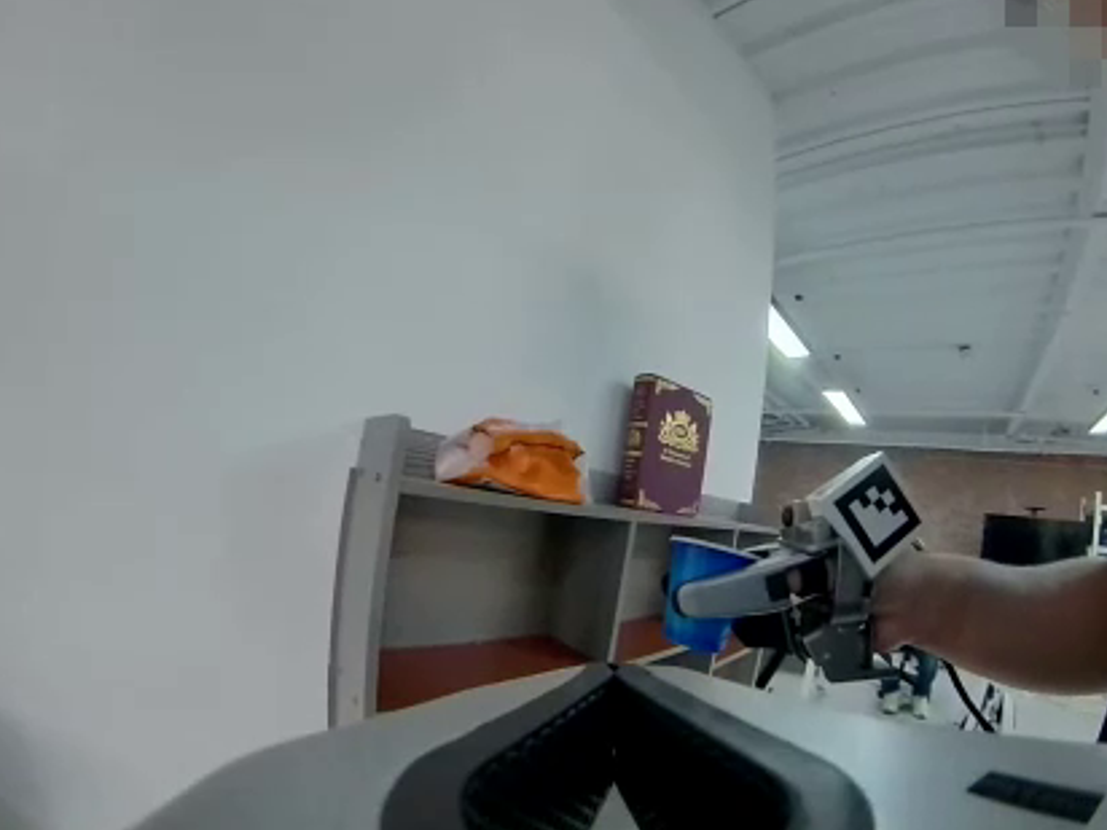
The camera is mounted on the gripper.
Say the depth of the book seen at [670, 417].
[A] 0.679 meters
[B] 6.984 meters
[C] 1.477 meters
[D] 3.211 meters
[A]

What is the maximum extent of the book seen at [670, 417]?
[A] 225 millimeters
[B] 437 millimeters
[A]

